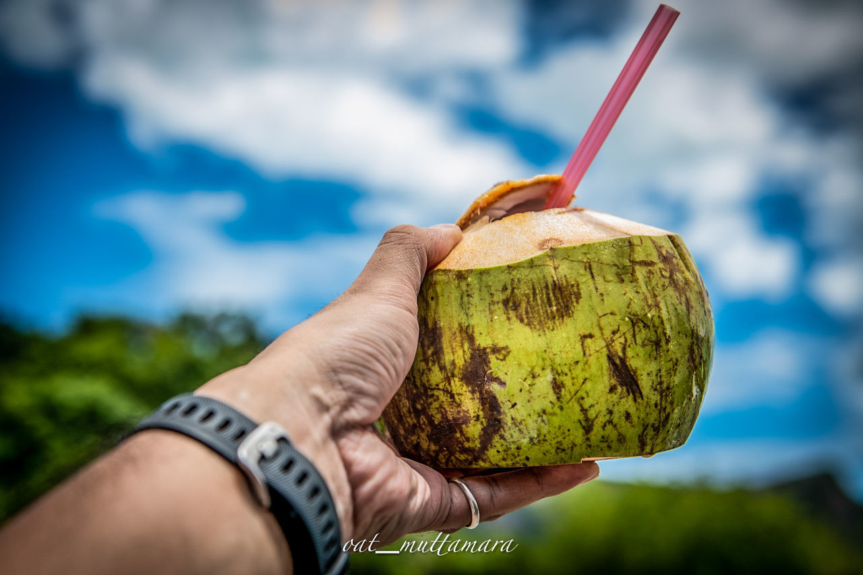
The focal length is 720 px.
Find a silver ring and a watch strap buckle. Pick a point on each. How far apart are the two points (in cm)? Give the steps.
Silver ring: pixel (470, 501), depth ≈ 31.2 cm
Watch strap buckle: pixel (258, 452), depth ≈ 21.6 cm
Difference in the image plane ≈ 8.2 cm
Depth difference = 31.2 - 21.6 = 9.6 cm
Total distance = sqrt(difference in the image plane^2 + depth difference^2) = sqrt(8.2^2 + 9.6^2) = 12.6 cm
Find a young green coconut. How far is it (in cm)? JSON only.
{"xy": [554, 338], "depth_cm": 27.2}
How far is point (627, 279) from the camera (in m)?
0.283
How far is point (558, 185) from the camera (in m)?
0.341
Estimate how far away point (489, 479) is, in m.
0.324
